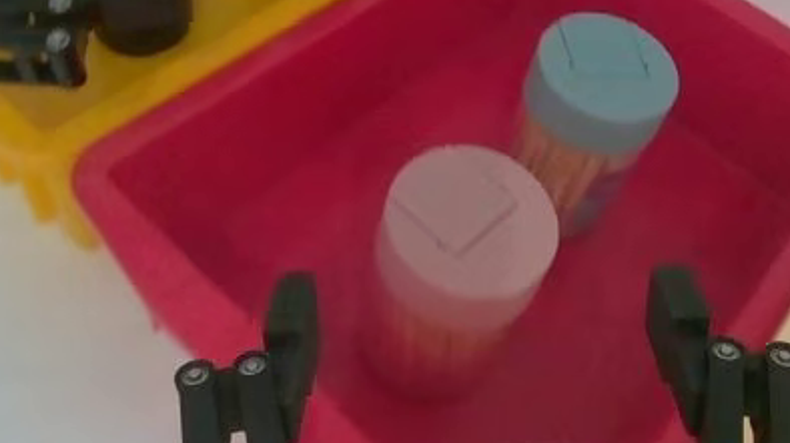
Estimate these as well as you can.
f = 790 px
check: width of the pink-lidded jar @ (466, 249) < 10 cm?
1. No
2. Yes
2. Yes
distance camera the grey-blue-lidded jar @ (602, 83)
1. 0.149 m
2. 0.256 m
2. 0.256 m
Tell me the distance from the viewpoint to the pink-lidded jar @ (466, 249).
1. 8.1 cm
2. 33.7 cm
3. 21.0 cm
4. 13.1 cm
3. 21.0 cm
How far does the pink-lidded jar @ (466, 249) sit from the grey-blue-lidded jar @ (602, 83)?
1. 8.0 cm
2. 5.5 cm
1. 8.0 cm
